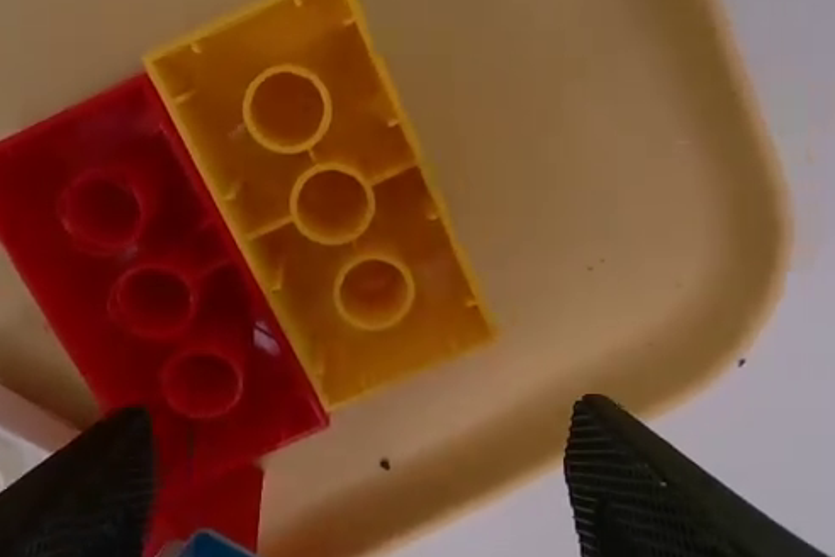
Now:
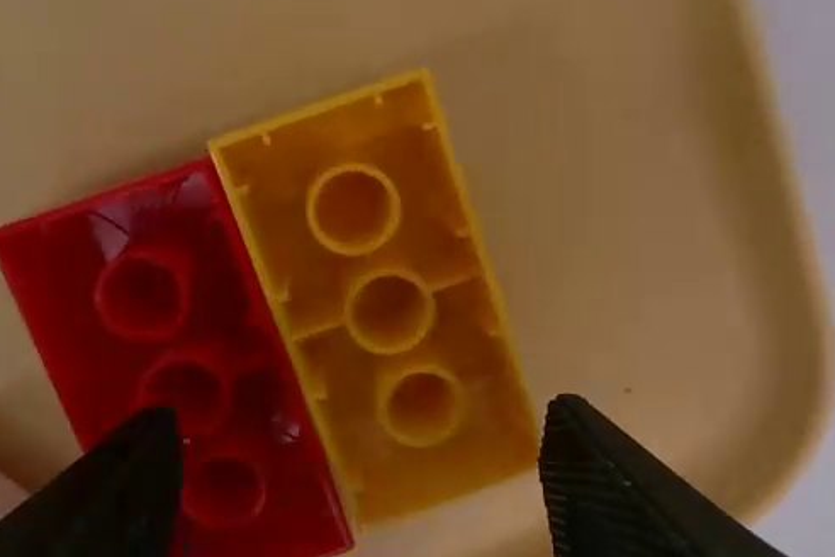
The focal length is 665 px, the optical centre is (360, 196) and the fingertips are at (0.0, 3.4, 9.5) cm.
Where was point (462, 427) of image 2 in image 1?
[413, 309]
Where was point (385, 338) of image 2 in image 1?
[332, 230]
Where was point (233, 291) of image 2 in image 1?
[187, 198]
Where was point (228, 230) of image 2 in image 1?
[171, 138]
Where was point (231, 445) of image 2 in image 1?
[204, 342]
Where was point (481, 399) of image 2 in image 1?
[428, 282]
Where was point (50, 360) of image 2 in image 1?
[30, 279]
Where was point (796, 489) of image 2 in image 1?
[763, 346]
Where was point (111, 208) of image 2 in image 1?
[65, 129]
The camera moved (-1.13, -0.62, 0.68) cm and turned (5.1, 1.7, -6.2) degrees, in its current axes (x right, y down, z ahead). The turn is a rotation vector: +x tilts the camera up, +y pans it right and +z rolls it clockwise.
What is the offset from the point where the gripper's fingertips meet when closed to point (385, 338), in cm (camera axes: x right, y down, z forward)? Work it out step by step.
Same point in image 1: (332, 230)
Lens distortion: small
Corrected for the turn = (332, 230) rotated by (-5.1, -1.7, 6.2) degrees = (305, 285)
Parallax in x = 305 - 385 = -80 px
Pixels from centre = 305 - 360 = -55 px
Depth = (focal length * move right - pixels from centre * move ahead) / parallax = (665 * (-1.13) - (-55) * 0.68) / (-80) = (-751.45 - (-37.4)) / (-80) = -714.05 / (-80) = 8.9 cm
Right of the camera = (x - centre x) * depth / focal length = (385 - 360) * 8.9 / 665 = 0.3 cm
Down from the camera = (y - centre y) * depth / focal length = (338 - 196) * 8.9 / 665 = 1.9 cm
From the fingertips = (right, down, depth) - fingertips = (0.3, 1.9, 8.9) - (0.0, 3.4, 9.5) = (0.3, -1.5, -0.6) cm
If I closed now, would that point be between the fingertips? maybe
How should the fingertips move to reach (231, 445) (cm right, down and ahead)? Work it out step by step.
Same point in image 1: (204, 342)
Lens distortion: small
Corrected for the turn = (204, 342) rotated by (-5.1, -1.7, 6.2) degrees = (161, 387)
Parallax in x = 161 - 231 = -70 px
Pixels from centre = 161 - 360 = -199 px
Depth = (focal length * move right - pixels from centre * move ahead) / parallax = (665 * (-1.13) - (-199) * 0.68) / (-70) = (-751.45 - (-135.32)) / (-70) = -616.13 / (-70) = 8.8 cm
Right of the camera = (x - centre x) * depth / focal length = (231 - 360) * 8.8 / 665 = -1.7 cm
Down from the camera = (y - centre y) * depth / focal length = (445 - 196) * 8.8 / 665 = 3.3 cm
From the fingertips = (right, down, depth) - fingertips = (-1.7, 3.3, 8.8) - (0.0, 3.4, 9.5) = (-1.7, -0.1, -0.7) cm
If I closed now, would that point be between the fingertips? yes
